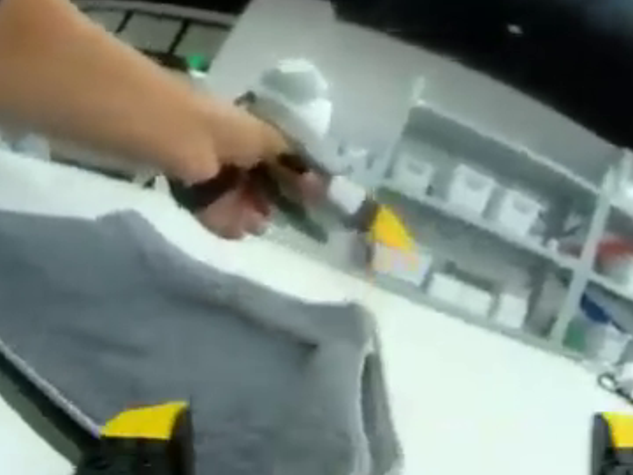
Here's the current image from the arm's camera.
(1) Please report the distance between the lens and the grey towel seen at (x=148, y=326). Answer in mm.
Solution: 205
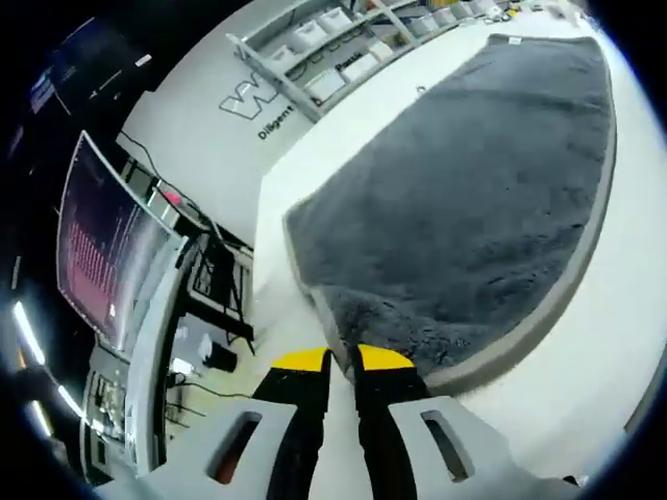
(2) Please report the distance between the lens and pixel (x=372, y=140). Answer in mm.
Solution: 328
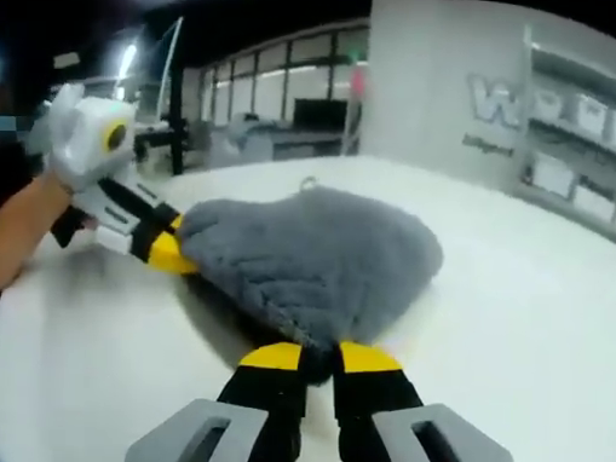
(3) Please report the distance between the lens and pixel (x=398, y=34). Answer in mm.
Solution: 1996
